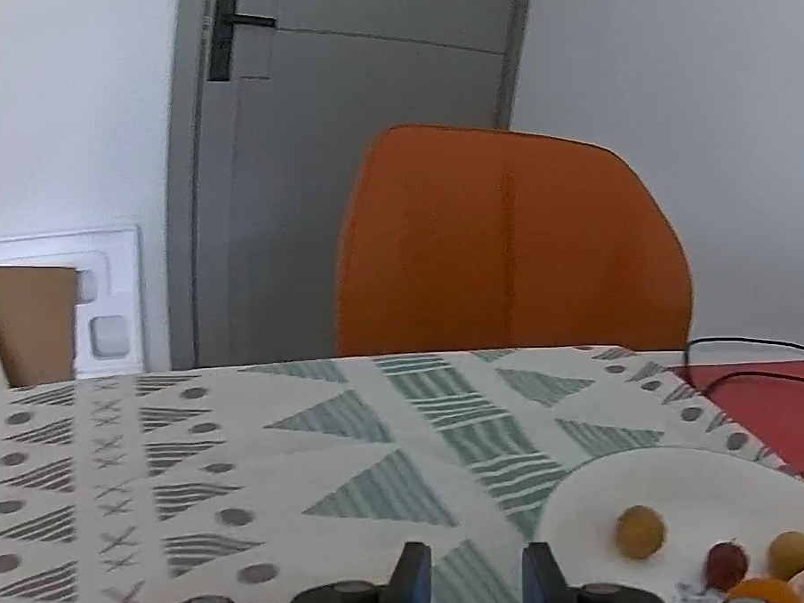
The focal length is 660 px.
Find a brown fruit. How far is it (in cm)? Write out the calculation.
Location: (637, 528)
Opposite edges: (640, 505), (640, 559)
Span in the image = 559 - 505 = 54 px
Real span ≈ 2.8 cm
Distance = focal length * real span / span in the image = 660 * 2.8 / 54 = 34.2 cm
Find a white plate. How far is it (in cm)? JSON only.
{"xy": [711, 496], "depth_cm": 36.1}
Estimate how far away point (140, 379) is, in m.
0.426
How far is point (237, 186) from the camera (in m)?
1.465
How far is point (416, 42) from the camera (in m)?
1.484
